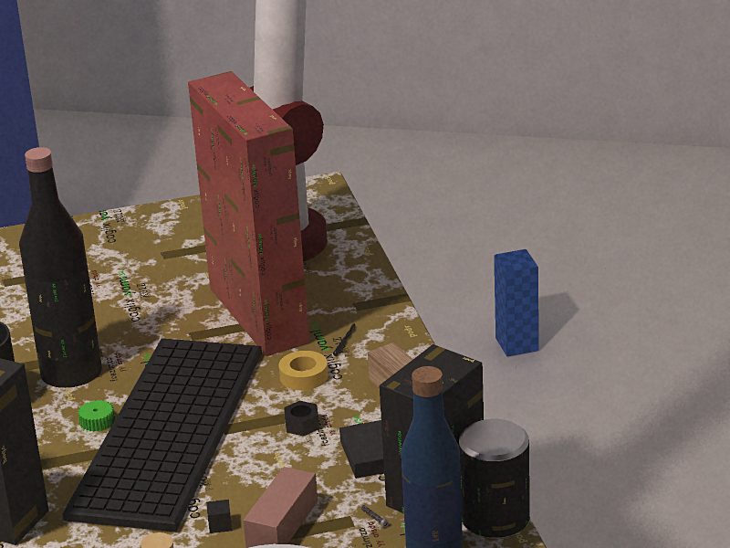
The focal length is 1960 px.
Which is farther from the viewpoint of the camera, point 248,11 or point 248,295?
point 248,11

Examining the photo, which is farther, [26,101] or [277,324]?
[26,101]

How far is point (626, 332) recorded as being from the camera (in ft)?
13.157

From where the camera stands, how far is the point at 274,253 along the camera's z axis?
2358mm

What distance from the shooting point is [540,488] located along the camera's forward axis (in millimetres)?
3576

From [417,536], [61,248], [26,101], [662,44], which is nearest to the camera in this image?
[417,536]

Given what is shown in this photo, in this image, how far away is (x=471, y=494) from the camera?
206.9cm

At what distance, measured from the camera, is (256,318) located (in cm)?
241.5

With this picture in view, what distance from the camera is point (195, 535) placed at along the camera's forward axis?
212.2 centimetres

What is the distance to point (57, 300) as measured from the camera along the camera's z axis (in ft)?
7.618

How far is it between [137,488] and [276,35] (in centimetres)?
63.5

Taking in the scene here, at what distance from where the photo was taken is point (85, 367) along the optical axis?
7.809ft

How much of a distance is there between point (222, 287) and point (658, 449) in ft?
4.566

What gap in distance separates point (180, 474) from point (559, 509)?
1.454 metres

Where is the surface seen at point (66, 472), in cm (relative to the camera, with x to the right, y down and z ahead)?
(-34.1, 22.6, 223.4)

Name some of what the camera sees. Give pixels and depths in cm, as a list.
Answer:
- cube [219,516]: 211.4 cm
- keyboard [164,436]: 225.7 cm

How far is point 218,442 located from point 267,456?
2.50 inches

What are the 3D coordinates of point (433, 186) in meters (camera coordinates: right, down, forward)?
(0.162, -0.205, 4.597)
